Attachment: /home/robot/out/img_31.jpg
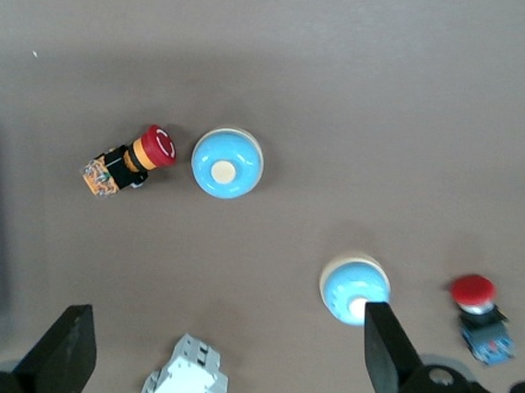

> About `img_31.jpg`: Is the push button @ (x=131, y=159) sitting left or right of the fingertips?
left
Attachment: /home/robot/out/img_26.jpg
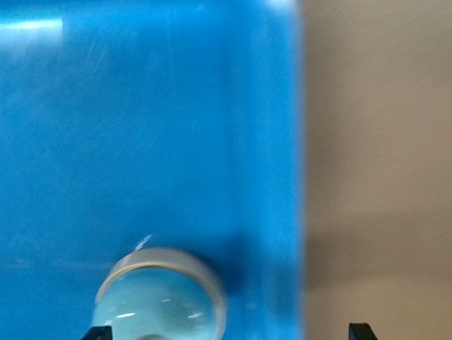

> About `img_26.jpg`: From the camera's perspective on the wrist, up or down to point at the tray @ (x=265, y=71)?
up
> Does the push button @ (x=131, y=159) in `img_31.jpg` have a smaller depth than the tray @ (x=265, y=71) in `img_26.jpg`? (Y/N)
N
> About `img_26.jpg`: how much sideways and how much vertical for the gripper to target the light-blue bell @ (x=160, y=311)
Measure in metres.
left: 0.031 metres; up: 0.005 metres
